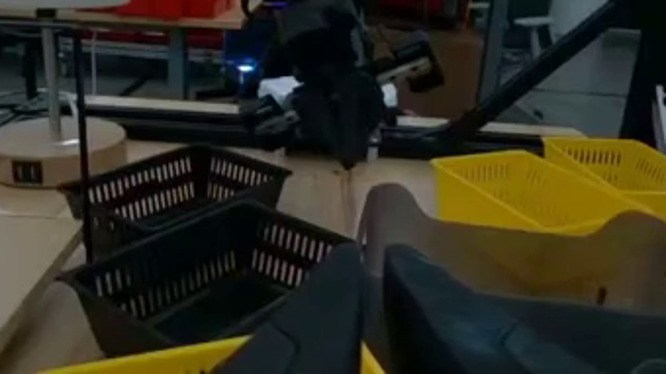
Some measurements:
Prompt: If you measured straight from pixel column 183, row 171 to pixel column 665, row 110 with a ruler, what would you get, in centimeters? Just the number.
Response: 51.6

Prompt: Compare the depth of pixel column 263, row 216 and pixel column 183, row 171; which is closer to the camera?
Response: pixel column 263, row 216

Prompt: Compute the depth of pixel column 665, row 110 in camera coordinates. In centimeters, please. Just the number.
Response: 69.1

